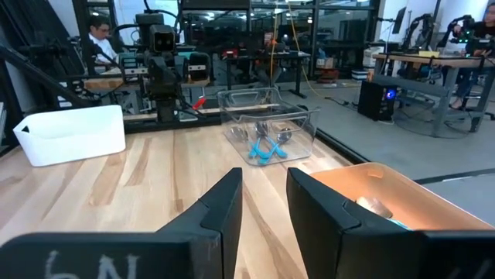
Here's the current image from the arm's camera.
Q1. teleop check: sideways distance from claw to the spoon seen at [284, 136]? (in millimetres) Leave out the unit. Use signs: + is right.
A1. 61

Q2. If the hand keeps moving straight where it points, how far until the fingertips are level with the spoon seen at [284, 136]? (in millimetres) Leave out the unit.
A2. 353

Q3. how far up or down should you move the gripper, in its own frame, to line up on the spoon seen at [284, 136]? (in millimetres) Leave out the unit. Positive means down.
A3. 110

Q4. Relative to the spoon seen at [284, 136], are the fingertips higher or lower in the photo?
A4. lower

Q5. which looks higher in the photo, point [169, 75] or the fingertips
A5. point [169, 75]

